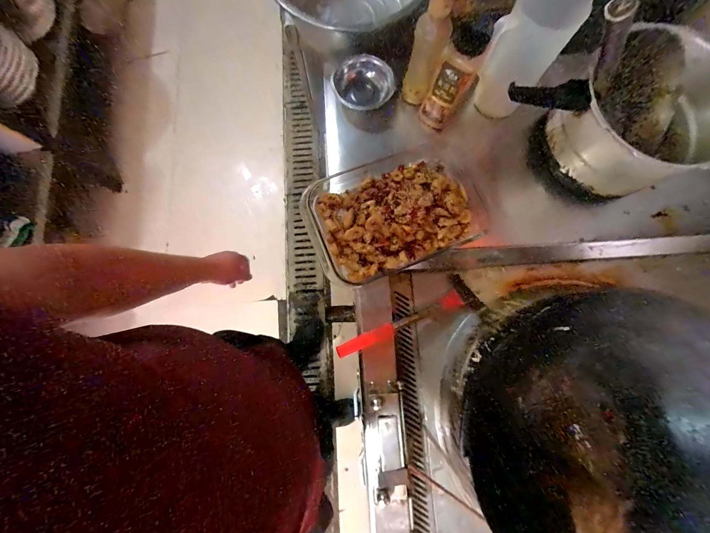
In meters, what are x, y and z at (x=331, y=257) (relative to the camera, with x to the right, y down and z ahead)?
(-0.050, -0.018, 0.645)

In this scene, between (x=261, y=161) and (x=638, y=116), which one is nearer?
(x=638, y=116)

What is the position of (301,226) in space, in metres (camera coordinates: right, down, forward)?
(-0.250, -0.184, 1.404)

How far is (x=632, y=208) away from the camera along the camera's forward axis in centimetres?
68.4

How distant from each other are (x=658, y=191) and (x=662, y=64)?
248 mm

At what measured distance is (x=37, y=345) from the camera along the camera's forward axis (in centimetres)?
57.0

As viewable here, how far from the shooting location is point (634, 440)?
0.511m

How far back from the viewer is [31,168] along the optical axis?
0.929 meters

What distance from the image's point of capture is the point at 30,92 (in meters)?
0.835

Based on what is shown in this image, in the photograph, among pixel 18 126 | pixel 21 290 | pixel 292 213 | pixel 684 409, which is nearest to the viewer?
pixel 684 409

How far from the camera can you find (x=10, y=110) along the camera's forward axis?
85.0 centimetres

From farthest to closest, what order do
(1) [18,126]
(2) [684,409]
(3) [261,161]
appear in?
(3) [261,161] → (1) [18,126] → (2) [684,409]

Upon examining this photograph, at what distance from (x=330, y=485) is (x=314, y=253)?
3.130 feet

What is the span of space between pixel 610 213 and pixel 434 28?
56.8 cm

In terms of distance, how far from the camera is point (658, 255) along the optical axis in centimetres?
66.7

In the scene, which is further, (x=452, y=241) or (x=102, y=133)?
(x=102, y=133)

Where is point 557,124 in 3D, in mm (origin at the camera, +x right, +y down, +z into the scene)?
(428, -300, 637)

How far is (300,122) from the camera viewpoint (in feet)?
4.841

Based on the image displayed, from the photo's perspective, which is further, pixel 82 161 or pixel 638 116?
pixel 82 161

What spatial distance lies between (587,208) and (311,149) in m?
1.142

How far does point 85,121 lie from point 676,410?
5.246 ft

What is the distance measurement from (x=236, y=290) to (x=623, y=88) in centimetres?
139.3

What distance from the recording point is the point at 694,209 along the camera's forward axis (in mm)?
639
